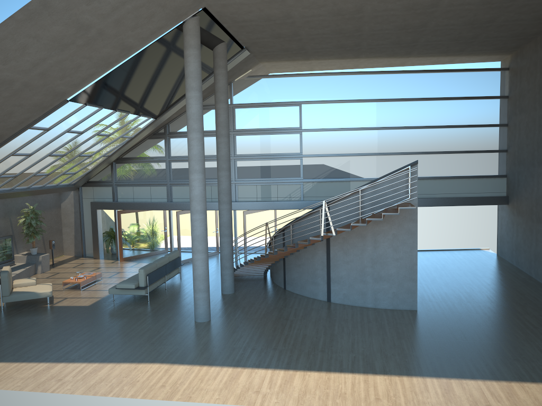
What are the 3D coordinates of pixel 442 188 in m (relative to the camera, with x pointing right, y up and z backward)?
(6.09, 0.50, -16.63)

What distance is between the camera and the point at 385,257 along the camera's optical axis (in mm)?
11445

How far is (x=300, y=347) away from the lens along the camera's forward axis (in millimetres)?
9333

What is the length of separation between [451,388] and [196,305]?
5.78m

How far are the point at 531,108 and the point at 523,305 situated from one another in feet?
20.5

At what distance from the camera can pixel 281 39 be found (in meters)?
13.2

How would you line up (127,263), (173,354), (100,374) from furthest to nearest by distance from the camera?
(127,263) > (173,354) > (100,374)

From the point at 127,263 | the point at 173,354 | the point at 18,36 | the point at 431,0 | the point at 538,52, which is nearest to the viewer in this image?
the point at 18,36

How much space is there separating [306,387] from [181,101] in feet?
34.7

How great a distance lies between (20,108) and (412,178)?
29.4 ft

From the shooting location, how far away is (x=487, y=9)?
1098cm

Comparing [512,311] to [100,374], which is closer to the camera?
[100,374]

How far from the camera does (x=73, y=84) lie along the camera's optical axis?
10.4 meters

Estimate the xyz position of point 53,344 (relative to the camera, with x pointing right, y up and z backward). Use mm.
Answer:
(-4531, -2957, -9765)

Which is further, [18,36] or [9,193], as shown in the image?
[9,193]

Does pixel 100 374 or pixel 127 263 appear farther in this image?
pixel 127 263

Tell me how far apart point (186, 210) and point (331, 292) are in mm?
7150

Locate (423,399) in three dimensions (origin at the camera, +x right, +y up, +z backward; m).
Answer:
(2.33, -3.02, -7.18)

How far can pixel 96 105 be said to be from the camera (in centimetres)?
1206

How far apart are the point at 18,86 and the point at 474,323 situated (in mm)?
10789

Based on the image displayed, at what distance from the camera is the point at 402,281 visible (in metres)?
11.4

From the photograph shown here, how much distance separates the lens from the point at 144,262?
17.8 m

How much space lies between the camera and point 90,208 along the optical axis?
18.9 meters
